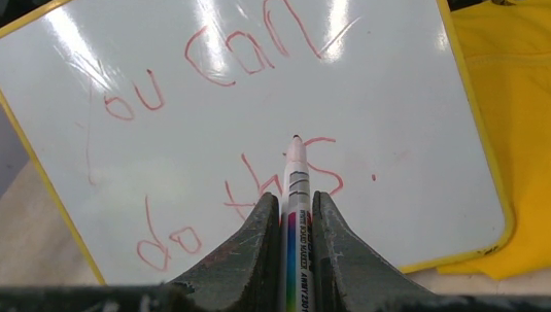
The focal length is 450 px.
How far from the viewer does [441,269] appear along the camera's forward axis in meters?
0.33

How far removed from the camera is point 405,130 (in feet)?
0.96

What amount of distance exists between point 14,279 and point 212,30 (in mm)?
484

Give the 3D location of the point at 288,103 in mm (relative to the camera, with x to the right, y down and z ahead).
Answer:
(10, -37, 309)

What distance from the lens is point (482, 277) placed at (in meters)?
0.32

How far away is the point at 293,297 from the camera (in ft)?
0.33

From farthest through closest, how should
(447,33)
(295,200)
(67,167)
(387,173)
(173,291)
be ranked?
1. (67,167)
2. (387,173)
3. (447,33)
4. (295,200)
5. (173,291)

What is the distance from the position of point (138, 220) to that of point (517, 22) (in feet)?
1.19

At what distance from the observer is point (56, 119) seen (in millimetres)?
370

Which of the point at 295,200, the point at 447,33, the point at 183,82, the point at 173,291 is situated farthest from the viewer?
the point at 183,82

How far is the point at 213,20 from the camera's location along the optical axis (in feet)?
1.00

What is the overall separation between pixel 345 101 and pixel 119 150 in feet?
0.61

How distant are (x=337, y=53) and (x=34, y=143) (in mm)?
264

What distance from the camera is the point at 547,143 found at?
0.30 metres

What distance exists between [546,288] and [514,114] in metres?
0.12

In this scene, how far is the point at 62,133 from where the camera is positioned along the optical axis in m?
0.37

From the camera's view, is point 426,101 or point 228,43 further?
point 228,43

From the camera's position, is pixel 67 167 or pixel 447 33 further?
pixel 67 167

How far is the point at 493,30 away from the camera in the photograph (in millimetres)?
366

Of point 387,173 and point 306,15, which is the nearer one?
point 306,15

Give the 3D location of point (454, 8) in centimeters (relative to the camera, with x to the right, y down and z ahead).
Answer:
(18.6, -15.3, 44.2)

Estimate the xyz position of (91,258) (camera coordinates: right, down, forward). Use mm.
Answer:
(-162, 90, 409)

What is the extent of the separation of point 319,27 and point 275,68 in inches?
1.63
